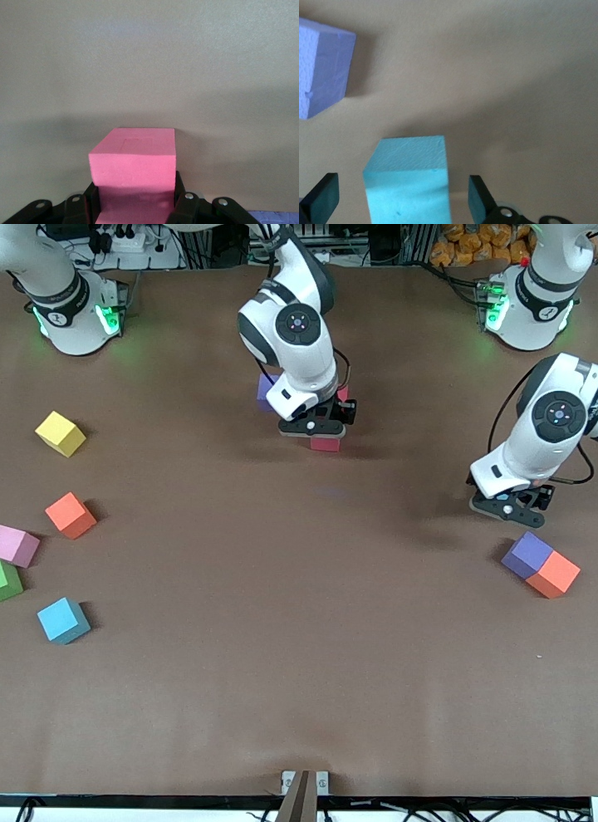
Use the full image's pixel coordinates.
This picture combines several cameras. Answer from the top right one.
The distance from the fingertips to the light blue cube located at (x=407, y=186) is 0.6in.
